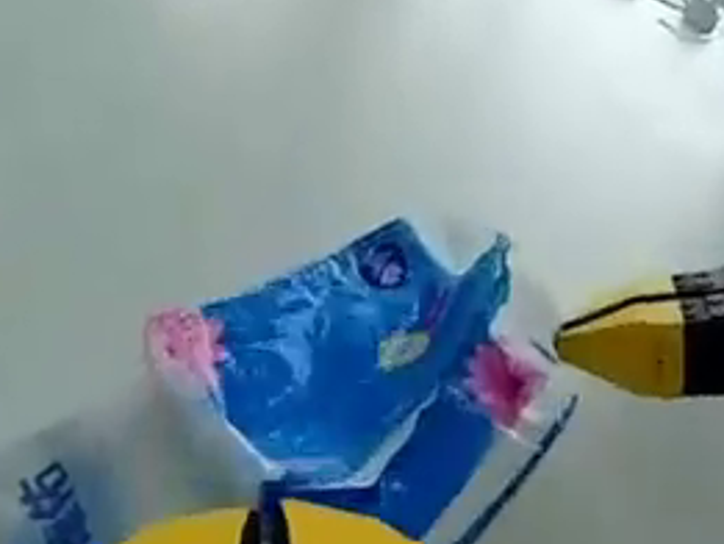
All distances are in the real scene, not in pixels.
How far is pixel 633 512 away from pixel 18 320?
0.792ft

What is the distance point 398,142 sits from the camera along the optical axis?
30.5 centimetres

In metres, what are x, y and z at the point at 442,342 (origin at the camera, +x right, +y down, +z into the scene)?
(0.028, 0.025, 0.203)

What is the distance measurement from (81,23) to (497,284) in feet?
0.932

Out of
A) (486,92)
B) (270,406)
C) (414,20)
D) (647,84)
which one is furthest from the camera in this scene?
(647,84)

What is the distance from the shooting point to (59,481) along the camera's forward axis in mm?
138

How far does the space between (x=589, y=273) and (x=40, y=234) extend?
0.833 feet

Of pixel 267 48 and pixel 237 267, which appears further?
pixel 267 48

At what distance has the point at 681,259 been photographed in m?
0.323

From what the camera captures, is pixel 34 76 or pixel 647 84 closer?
pixel 34 76

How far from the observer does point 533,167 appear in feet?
1.090

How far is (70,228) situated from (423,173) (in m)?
0.172

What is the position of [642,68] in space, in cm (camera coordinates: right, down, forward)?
(30.2, -20.6, 54.1)

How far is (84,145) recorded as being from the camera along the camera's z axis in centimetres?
23.9

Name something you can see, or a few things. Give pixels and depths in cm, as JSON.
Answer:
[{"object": "blue pack", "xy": [359, 364], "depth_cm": 19.4}]

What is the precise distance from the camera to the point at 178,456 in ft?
0.523

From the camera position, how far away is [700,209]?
376mm

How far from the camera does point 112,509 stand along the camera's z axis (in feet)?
0.457
